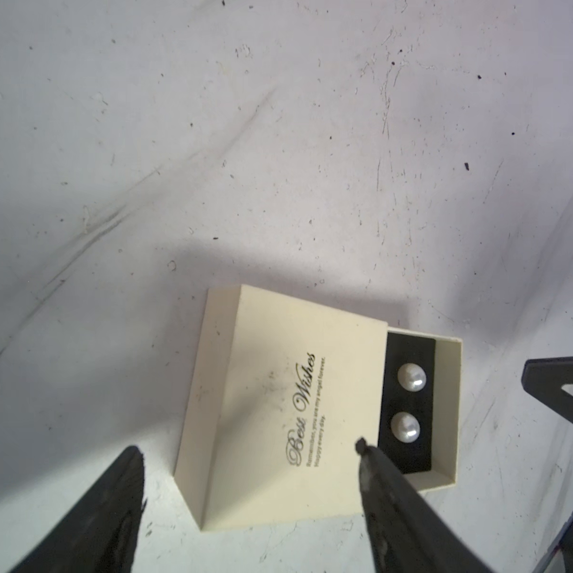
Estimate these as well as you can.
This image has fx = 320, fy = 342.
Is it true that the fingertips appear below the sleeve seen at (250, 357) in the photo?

yes

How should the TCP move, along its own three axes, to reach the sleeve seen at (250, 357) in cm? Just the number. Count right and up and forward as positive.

[-0.2, +1.1, +3.2]

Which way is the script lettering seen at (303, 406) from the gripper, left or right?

right

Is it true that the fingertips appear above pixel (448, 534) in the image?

yes

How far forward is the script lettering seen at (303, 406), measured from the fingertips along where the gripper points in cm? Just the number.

3.1

